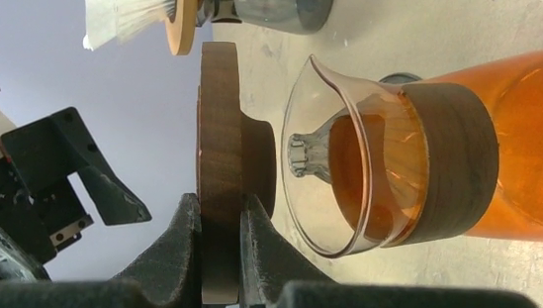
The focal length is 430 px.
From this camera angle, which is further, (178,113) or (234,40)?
(178,113)

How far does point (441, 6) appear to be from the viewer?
0.281 m

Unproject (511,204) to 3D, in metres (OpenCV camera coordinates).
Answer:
(0.091, 0.019, 0.173)

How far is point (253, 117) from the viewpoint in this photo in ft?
2.070

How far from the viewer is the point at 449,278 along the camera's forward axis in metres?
0.292

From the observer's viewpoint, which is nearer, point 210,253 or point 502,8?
point 210,253

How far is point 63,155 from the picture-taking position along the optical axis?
316 mm

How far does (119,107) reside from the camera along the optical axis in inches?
31.32

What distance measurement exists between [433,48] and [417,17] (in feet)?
0.088

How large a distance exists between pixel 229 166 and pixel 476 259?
21.0cm

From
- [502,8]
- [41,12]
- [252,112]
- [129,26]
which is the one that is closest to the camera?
[502,8]

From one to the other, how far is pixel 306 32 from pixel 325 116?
0.871ft

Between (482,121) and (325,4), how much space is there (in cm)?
27.5

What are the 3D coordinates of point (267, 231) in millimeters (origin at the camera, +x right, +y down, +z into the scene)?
(-1, 19, 107)

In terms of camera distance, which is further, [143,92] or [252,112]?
[143,92]

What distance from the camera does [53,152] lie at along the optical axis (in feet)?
1.026

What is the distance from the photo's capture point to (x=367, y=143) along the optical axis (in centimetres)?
14.3

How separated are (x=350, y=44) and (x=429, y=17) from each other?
9.6cm

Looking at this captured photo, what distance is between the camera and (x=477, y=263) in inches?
10.64

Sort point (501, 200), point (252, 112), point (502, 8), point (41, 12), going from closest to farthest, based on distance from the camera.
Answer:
point (501, 200)
point (502, 8)
point (252, 112)
point (41, 12)

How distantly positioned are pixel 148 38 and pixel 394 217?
75.6 cm

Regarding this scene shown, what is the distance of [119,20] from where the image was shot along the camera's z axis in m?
0.341

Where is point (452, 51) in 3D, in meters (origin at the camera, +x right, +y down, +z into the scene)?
(0.110, -0.063, 0.276)
